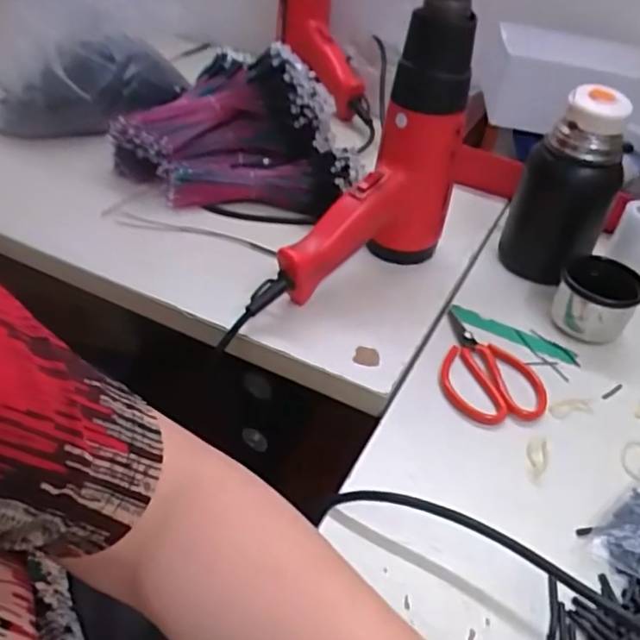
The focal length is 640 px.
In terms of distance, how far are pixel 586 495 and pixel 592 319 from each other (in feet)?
0.66

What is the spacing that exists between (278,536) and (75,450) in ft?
0.34

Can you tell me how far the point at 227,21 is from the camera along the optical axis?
1.03 metres

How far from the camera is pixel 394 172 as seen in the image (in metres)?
0.56

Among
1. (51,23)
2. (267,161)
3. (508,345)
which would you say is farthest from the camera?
(51,23)

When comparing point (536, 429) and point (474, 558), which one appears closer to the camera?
point (474, 558)

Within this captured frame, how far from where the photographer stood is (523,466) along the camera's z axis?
44.6 cm

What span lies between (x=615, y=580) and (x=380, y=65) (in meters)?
0.71

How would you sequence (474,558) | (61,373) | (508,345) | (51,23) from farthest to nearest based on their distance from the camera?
(51,23)
(508,345)
(474,558)
(61,373)

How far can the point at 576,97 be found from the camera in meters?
0.55

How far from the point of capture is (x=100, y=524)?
0.30 meters

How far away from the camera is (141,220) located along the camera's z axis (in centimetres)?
64.3

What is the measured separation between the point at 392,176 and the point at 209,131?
0.24m

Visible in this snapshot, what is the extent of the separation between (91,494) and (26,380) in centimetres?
6.0

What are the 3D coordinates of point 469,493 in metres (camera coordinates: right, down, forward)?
(0.100, 0.117, 0.429)

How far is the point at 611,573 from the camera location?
1.255 ft

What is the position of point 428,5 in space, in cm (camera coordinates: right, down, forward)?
(8.5, -24.8, 50.5)

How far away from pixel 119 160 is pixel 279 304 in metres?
0.29

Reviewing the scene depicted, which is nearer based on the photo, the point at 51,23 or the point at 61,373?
the point at 61,373

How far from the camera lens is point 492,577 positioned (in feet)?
1.22

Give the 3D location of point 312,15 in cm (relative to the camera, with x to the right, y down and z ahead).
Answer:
(-1.0, -41.6, 87.4)

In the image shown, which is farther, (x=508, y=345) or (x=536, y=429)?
(x=508, y=345)

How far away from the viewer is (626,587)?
376 millimetres
